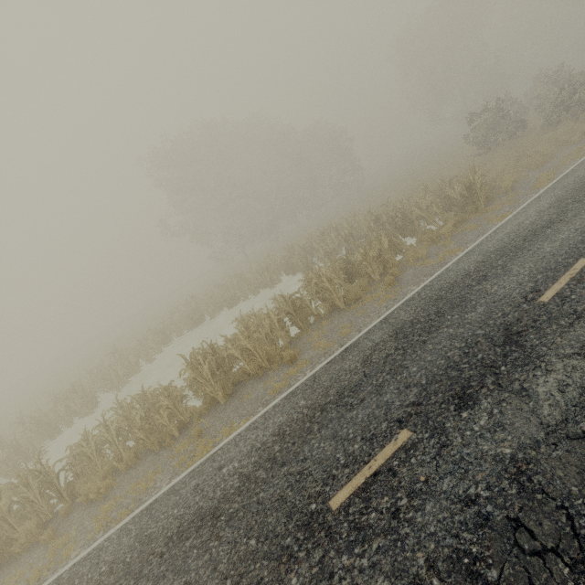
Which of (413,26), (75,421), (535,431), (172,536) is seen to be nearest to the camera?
(535,431)

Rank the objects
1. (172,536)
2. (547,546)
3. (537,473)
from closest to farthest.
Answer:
(547,546)
(537,473)
(172,536)

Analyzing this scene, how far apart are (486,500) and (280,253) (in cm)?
2948

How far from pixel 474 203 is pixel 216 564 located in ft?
51.7

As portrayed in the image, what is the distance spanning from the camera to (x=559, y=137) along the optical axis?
16.0 meters

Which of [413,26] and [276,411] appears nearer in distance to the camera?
[276,411]

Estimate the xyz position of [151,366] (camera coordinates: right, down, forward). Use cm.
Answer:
(-1000, 521, 2070)

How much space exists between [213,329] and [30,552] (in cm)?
1455

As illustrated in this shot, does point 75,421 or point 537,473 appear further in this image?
point 75,421

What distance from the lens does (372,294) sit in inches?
446

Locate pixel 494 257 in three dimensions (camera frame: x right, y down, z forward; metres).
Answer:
(6.05, -1.06, 8.78)

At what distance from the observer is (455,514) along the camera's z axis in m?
3.71

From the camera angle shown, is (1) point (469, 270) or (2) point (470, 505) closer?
(2) point (470, 505)

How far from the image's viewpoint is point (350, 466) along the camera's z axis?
5.02 metres

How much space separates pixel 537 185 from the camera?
12211 mm

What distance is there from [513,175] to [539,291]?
10565 mm

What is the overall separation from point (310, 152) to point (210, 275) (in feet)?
80.7

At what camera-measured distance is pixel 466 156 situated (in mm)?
25141

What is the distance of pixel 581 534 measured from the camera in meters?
3.06

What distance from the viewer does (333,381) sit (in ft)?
24.4

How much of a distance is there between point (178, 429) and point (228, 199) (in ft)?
95.8

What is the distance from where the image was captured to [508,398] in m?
4.68
